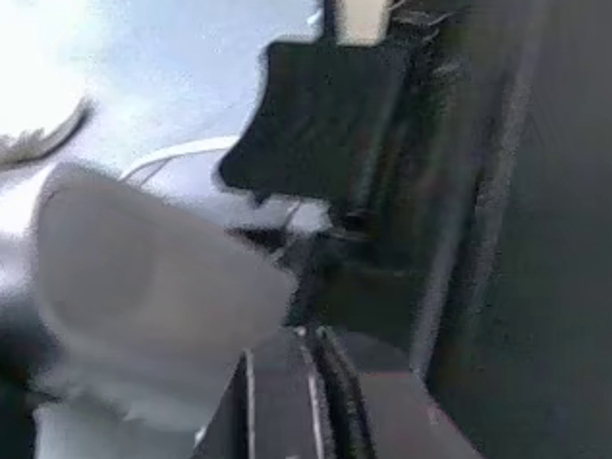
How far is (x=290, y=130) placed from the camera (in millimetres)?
151

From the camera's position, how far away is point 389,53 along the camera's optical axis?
0.515 ft

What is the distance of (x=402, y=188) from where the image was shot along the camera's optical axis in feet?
0.459

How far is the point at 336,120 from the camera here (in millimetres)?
151

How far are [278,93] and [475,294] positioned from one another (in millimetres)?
56

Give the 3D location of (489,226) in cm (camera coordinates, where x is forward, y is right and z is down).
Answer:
(13.7, 3.1, 0.0)

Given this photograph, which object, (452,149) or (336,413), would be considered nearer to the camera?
(336,413)

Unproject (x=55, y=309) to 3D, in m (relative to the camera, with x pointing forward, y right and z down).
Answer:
(0.282, -0.096, 0.030)

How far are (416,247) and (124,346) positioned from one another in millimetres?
211

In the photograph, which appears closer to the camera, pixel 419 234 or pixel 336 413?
pixel 336 413

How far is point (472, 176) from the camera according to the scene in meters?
0.141

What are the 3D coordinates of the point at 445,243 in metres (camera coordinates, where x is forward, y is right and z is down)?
(0.134, 0.023, 0.003)

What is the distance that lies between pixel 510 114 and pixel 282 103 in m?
0.043

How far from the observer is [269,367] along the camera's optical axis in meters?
0.079

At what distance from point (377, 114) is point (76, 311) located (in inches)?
7.19

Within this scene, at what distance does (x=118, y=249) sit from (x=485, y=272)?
21.6 centimetres

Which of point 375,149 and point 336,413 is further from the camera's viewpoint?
point 375,149

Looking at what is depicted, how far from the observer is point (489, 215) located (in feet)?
0.452

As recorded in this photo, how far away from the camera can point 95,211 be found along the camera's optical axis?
0.313m

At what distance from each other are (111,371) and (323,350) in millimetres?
248

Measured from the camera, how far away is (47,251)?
0.284m
